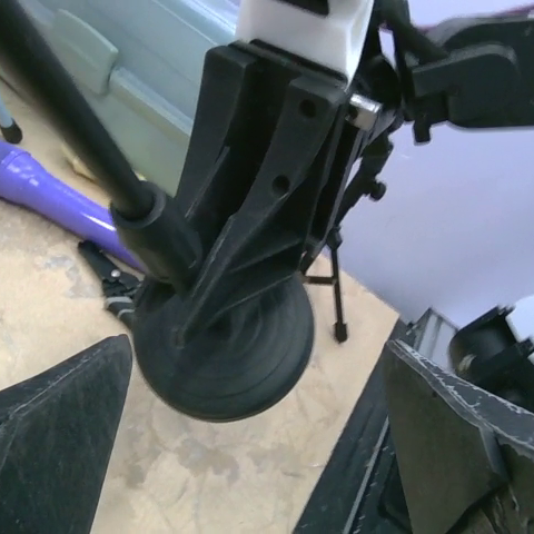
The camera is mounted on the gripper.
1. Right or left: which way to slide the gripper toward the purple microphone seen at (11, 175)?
left
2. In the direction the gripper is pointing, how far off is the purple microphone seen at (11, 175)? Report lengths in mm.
262 millimeters
